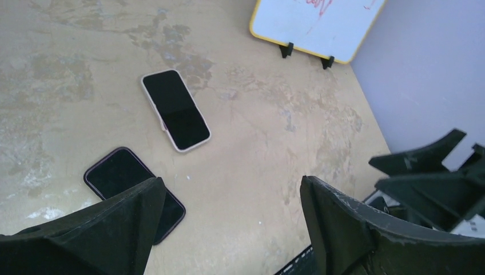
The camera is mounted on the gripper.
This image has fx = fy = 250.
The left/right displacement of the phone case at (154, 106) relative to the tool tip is 15 centimeters left.
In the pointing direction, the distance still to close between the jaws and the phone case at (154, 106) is 24 centimeters.
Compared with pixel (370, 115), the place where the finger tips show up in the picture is lower.
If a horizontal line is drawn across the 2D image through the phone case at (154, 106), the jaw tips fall below it.
